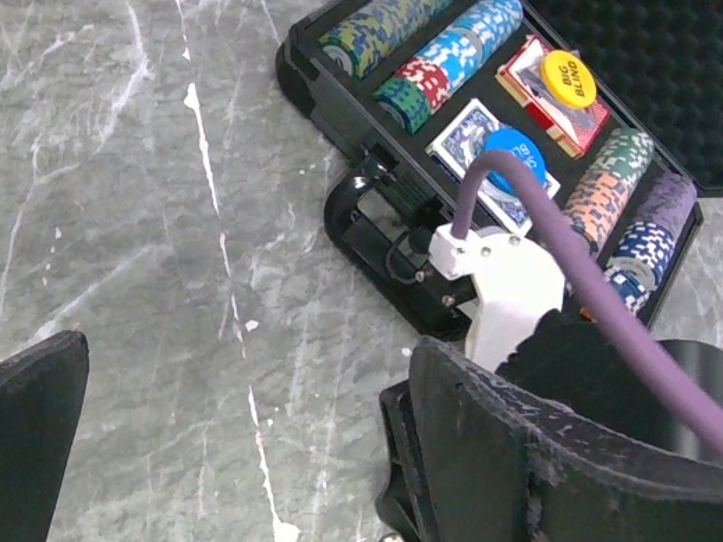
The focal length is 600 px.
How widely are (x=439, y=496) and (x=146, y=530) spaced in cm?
23.9

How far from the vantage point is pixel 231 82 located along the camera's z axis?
425 millimetres

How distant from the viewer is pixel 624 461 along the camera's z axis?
78 millimetres

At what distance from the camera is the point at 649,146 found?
51.8 cm

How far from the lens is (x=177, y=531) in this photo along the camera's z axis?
31.2 cm

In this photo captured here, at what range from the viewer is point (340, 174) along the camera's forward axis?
1.457 ft

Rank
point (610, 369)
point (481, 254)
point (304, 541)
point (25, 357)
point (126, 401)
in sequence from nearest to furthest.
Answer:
point (25, 357) → point (610, 369) → point (481, 254) → point (126, 401) → point (304, 541)

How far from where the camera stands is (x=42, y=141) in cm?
34.3

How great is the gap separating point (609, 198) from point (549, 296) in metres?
0.21

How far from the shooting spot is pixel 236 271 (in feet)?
1.24

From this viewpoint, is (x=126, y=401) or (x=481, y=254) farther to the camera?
(x=126, y=401)

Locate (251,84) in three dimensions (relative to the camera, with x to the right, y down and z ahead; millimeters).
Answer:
(-81, -136, 433)

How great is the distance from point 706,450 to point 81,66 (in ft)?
1.26

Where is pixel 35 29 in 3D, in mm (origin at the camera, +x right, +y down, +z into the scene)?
(-212, -158, 363)

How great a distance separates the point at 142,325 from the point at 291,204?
136 mm

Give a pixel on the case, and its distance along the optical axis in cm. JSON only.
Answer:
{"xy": [684, 32], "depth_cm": 54.9}

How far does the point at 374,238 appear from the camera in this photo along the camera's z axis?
0.42 meters

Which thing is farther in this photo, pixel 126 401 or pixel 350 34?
pixel 350 34
